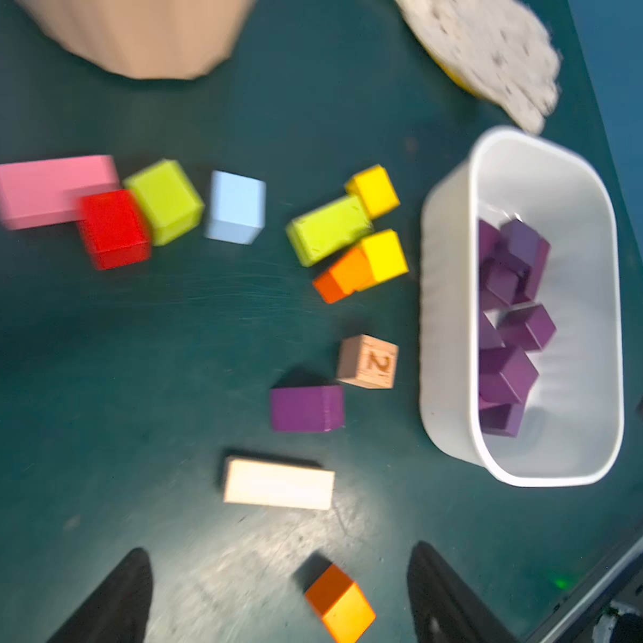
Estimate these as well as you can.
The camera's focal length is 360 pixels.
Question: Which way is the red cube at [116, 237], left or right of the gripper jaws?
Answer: left

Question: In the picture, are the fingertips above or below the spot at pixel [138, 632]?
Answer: above

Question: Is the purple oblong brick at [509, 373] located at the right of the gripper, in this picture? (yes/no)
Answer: yes

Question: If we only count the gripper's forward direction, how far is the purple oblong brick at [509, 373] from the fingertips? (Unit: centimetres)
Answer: approx. 16.7 centimetres

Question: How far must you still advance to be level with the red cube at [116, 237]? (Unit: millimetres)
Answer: approx. 139 millimetres

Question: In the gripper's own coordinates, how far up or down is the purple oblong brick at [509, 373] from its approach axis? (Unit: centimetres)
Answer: down by 4.7 centimetres

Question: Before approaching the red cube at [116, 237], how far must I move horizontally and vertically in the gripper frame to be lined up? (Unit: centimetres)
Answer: left by 8.9 centimetres / up by 5.0 centimetres

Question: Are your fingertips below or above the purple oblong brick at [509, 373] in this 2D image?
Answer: below

